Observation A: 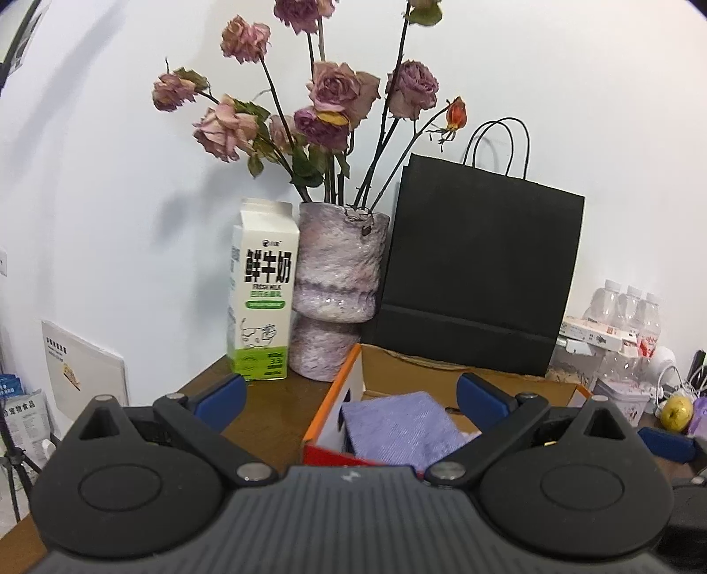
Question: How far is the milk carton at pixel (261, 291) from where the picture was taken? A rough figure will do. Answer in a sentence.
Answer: The depth at the milk carton at pixel (261, 291) is 393 mm.

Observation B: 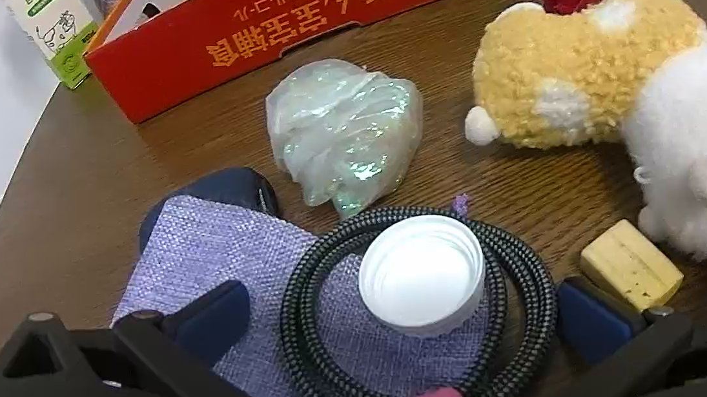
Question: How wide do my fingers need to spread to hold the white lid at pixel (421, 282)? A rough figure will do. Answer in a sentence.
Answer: Edge to edge, the white lid at pixel (421, 282) spans 38 mm.

